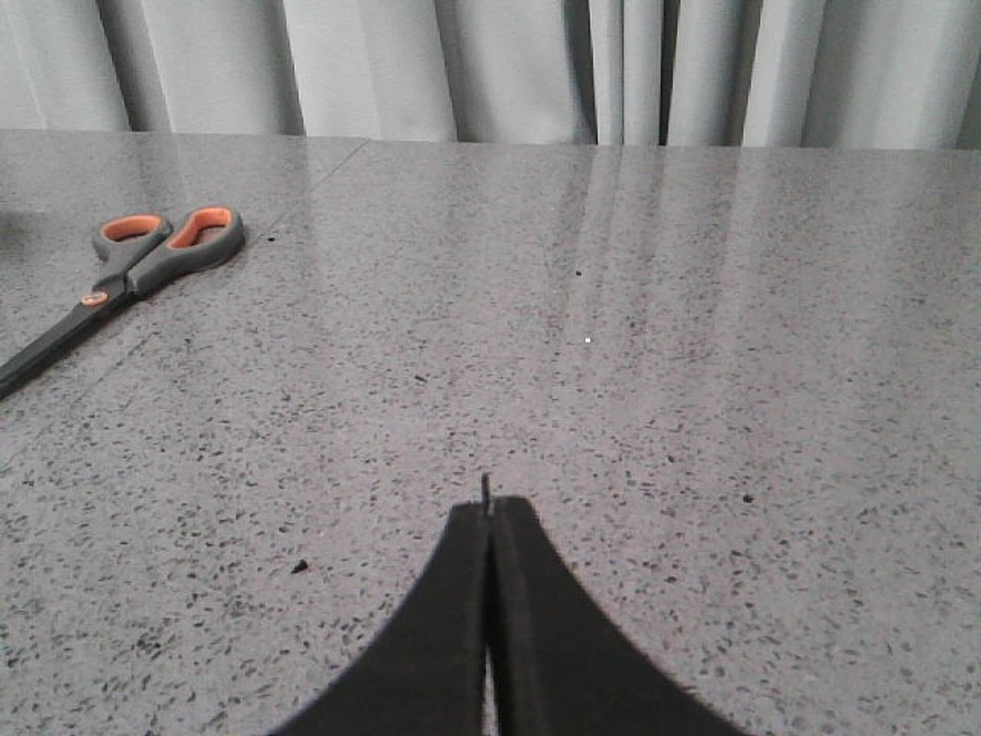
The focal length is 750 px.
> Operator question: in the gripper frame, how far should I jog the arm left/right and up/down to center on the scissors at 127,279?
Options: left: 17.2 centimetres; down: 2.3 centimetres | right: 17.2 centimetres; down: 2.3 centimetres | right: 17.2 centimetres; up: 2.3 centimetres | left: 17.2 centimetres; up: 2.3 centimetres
left: 17.2 centimetres; down: 2.3 centimetres
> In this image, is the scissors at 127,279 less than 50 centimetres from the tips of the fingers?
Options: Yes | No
Yes
